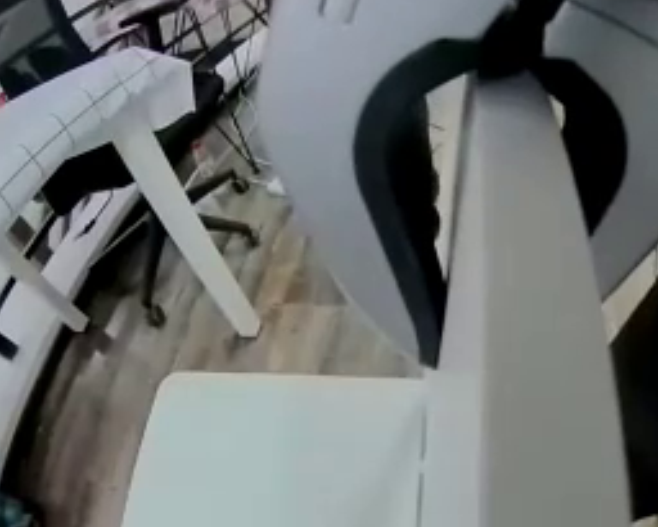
* **depth of the spot at x=222, y=188:** 168.3 cm
* **the spot at x=222, y=209 distance from the spot at x=98, y=253:** 47.4 cm
* **Euclidean the spot at x=222, y=188–the spot at x=337, y=366:** 99.0 cm
* **the spot at x=317, y=86 to the spot at x=268, y=127 dist:** 1.7 cm
* **the spot at x=222, y=209 distance from lens:** 158.4 cm
